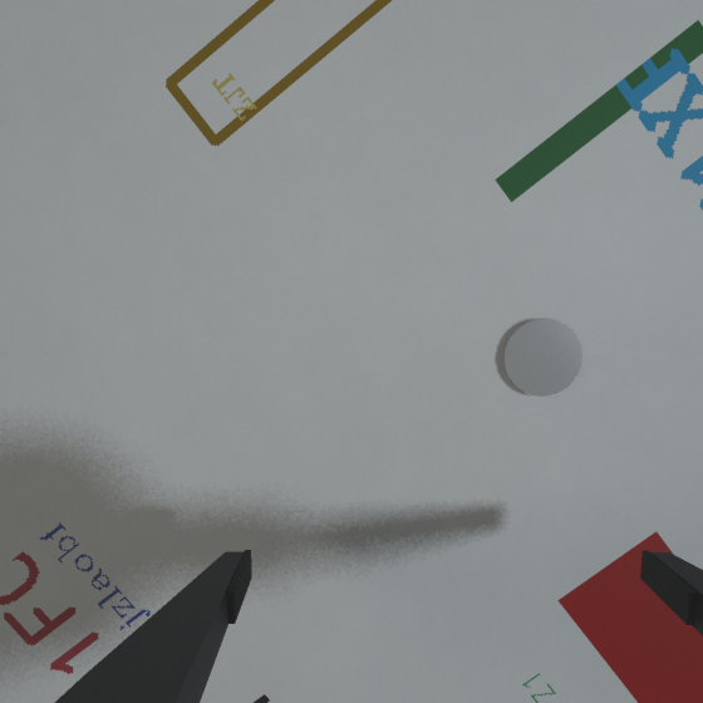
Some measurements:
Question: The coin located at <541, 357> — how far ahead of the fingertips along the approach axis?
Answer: Approximately 2.8 centimetres.

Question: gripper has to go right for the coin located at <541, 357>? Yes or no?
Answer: yes

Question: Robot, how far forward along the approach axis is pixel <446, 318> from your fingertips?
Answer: Approx. 3.0 centimetres.

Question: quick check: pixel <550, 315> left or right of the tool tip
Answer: Easy: right.

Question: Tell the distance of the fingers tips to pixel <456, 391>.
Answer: About 4.5 centimetres from pixel <456, 391>.

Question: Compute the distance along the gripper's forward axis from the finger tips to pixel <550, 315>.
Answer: About 3.0 centimetres along the axis.

